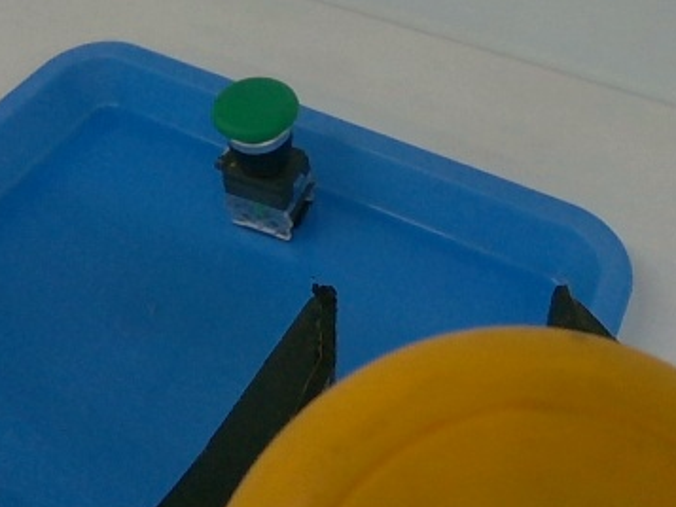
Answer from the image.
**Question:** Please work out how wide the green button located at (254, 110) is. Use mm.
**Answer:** 37 mm

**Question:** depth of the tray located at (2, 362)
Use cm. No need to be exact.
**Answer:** 33 cm

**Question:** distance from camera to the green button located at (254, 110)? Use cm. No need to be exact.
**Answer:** 32 cm

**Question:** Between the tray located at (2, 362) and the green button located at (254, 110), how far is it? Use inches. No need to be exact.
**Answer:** 6 in

